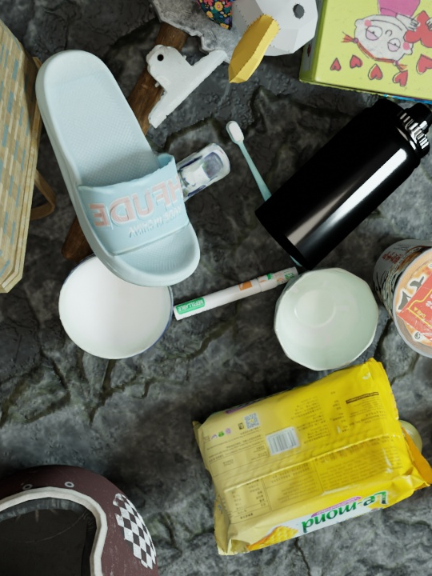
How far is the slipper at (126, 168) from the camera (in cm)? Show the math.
Opposite edges: (76, 50), (160, 286)
True size across the line of sight ≈ 24.0 cm
Size in the image = √((160 - 76)² + (286 - 50)²) = 251 px
Focal length ≈ 730 px
Distance = focal length · true size / size in the image = 730 · 24.0 / 251 = 69.8 cm
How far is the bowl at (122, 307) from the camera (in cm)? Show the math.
Opposite edges: (60, 289), (164, 333)
True size across the line of sight ≈ 12.0 cm
Size in the image = √((164 - 60)² + (333 - 289)²) = 113 px
Distance = focal length · true size / size in the image = 730 · 12.0 / 113 = 77.5 cm
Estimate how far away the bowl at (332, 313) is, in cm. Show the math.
Opposite edges: (274, 319), (378, 319)
True size across the line of sight ≈ 11.8 cm
Size in the image = 378 - 274 = 104 px
Distance = focal length · true size / size in the image = 730 · 11.8 / 104 = 82.8 cm
